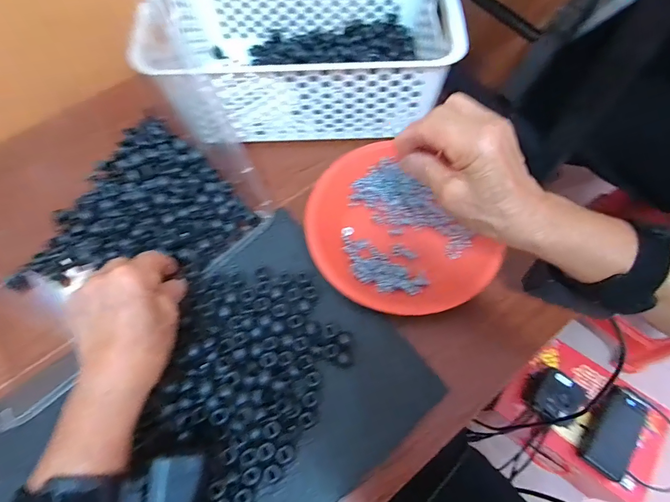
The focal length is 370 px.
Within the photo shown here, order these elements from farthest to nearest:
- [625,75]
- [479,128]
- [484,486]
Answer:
[484,486] → [625,75] → [479,128]

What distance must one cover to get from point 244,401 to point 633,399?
28.62 inches

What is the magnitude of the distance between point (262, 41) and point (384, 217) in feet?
1.027

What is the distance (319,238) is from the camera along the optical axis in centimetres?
36.7

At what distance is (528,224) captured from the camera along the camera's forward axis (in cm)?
24.4

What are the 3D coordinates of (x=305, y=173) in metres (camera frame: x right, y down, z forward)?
(-0.034, -0.091, 0.436)

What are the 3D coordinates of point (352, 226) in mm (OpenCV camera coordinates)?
(19, -26, 393)

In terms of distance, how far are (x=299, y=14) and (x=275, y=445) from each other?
504mm

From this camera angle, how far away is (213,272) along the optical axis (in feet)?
1.196

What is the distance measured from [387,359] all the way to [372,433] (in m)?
0.065

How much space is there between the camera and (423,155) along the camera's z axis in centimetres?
28.0

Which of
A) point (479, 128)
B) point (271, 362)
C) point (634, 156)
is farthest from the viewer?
point (634, 156)

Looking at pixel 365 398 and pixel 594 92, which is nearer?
pixel 365 398

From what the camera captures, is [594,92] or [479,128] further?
[594,92]

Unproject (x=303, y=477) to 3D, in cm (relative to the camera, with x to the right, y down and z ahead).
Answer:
(-2.5, 18.4, 29.1)

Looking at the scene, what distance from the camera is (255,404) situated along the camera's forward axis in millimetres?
293

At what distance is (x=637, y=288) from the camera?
0.237 metres

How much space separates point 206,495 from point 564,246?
32.3cm

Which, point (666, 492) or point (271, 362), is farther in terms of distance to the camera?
point (666, 492)

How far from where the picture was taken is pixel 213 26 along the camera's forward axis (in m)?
0.504

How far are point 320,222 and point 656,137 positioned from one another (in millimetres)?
529

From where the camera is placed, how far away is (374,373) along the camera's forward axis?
1.090 feet

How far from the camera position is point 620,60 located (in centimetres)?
35.1
